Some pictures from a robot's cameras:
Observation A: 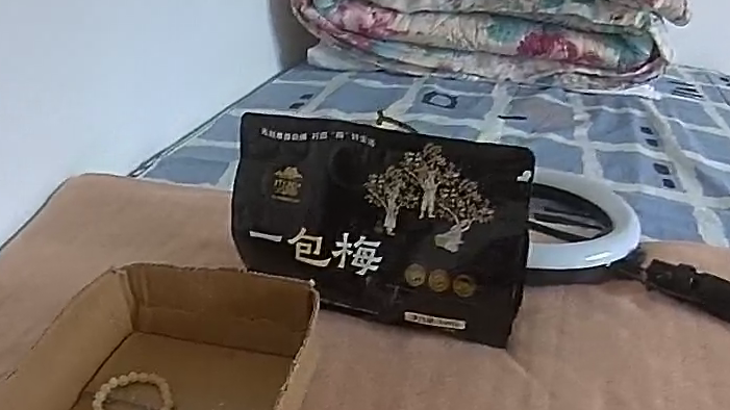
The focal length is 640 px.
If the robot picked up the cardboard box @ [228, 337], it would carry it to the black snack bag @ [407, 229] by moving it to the right in the frame.
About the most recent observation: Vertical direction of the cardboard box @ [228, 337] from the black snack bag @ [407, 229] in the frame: down
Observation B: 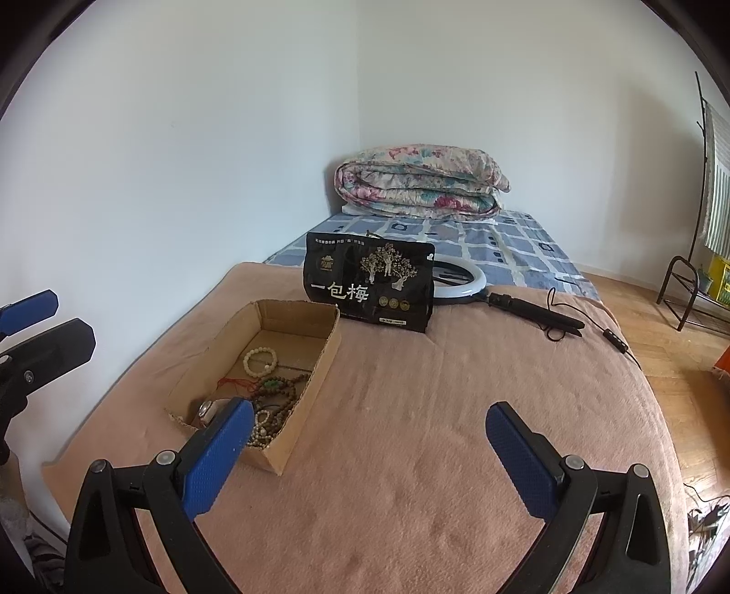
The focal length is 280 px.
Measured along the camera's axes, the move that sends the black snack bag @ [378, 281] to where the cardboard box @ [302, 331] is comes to 12.9 centimeters left, 8.3 centimeters down and 0.4 centimeters back.
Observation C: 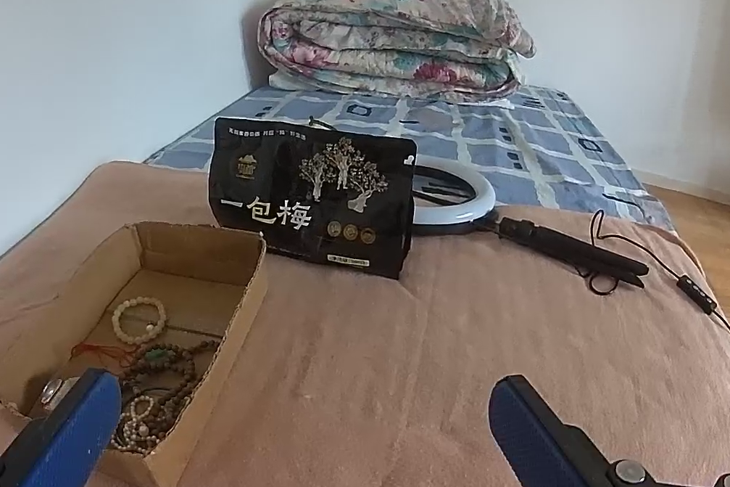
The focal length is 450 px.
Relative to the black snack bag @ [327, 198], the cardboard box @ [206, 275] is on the left in the image.
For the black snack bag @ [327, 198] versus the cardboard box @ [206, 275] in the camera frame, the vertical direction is up.
